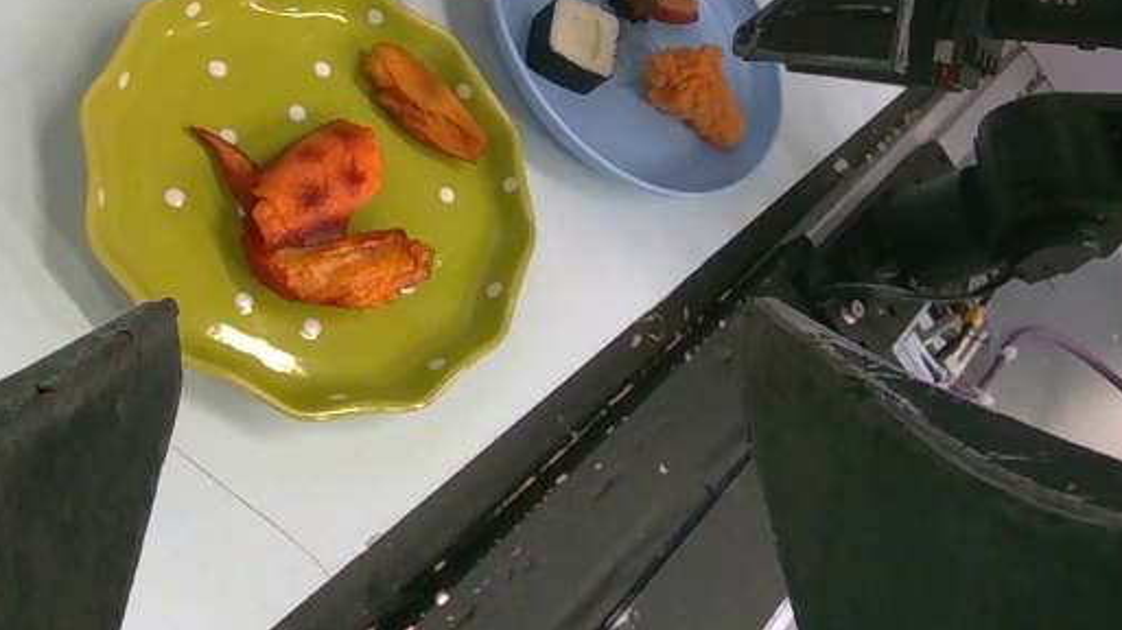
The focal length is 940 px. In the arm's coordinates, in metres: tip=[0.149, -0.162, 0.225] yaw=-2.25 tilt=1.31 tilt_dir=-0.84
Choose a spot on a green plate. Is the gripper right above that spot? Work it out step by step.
Green plate: pixel (243, 47)
Where the gripper would land: (150, 467)
Gap right in the picture ≈ 0.016 m
Gap up in the picture ≈ 0.171 m
Picture right, in the arm's axes = (cos(yaw), sin(yaw)) = (cos(-2.25), sin(-2.25)) = (-0.628, -0.778)
Picture up, in the arm's axes = (-sin(yaw), cos(yaw)) = (0.778, -0.628)
Move = gap right × picture right + gap up × picture up = 0.016 × (-0.628, -0.778) + 0.171 × (0.778, -0.628) = (0.123, -0.120) m
Goal = tip + move = (0.149, -0.162) + (0.123, -0.120) = (0.272, -0.282) m
Length of the move = √(0.123² + (-0.120)²) = 0.172 m
Lined up (within 0.02 m)? 0.172 ≥ 0.02, so no
